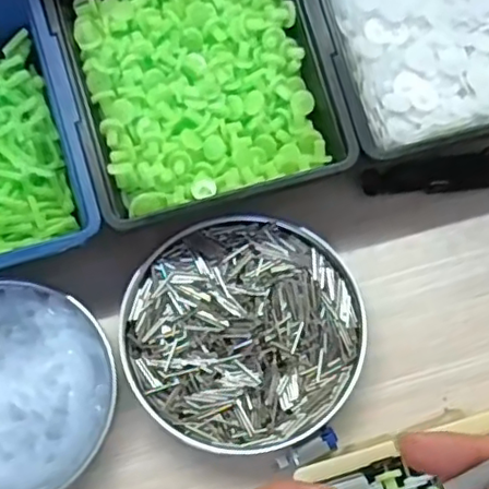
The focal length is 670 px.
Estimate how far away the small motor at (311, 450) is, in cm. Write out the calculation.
Edge pixels: (279, 469), (336, 433)
Real size ≈ 3.7 cm
Apparent size = √((336 - 279)² + (469 - 433)²) = 67 px
Depth = focal length × real size / apparent size = 670 × 3.7 / 67 = 37.0 cm
